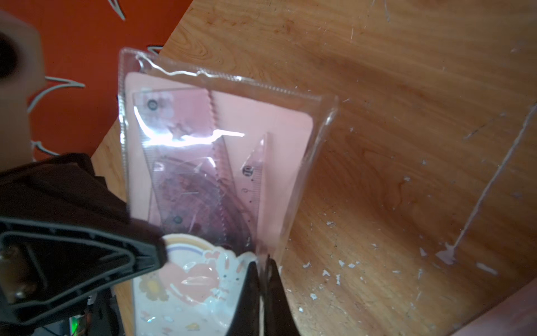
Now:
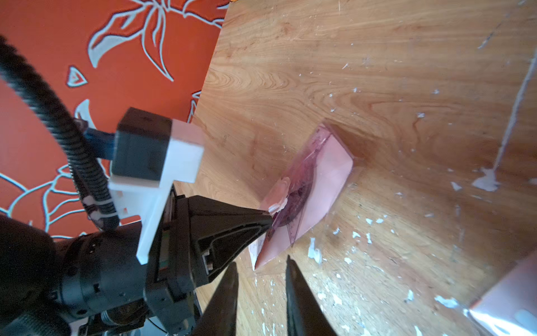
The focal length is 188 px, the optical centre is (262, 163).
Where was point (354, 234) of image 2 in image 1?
[324, 272]
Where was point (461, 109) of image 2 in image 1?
[440, 186]
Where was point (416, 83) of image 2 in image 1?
[408, 147]
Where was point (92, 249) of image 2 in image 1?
moved
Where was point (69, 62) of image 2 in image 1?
out of view
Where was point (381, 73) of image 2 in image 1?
[379, 123]
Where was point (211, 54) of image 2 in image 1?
[184, 9]
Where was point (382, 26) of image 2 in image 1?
[390, 77]
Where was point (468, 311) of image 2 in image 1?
out of view
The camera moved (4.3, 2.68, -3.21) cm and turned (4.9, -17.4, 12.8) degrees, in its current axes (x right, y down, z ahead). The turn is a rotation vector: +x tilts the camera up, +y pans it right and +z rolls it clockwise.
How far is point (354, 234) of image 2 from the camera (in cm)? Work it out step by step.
Match in image 1: (324, 272)
Lens distortion: small, but non-square pixels can throw off triangulation
Depth: about 17.0 cm
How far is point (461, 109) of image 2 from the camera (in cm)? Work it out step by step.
Match in image 1: (440, 186)
Lens distortion: small
Corrected for the turn = (440, 186) rotated by (-4.9, 17.4, -12.8) degrees = (604, 149)
Disparity in x = 604 - 461 = 143 px
Pixels from centre = 604 - 262 = 342 px
Depth = (focal length * move right - pixels from centre * move ahead) / disparity = (188 * 4.3 - 342 * (-3.21)) / 143 = (808.4 - (-1097.82)) / 143 = 1906.22 / 143 = 13.3 cm
